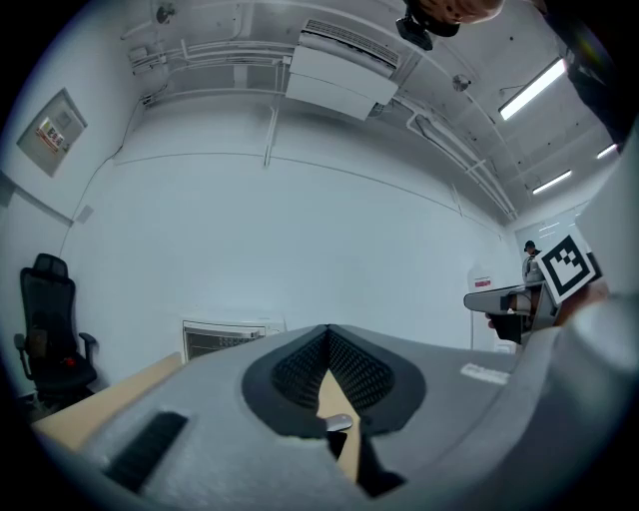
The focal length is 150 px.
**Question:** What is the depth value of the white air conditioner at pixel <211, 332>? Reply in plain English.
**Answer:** 43 cm.

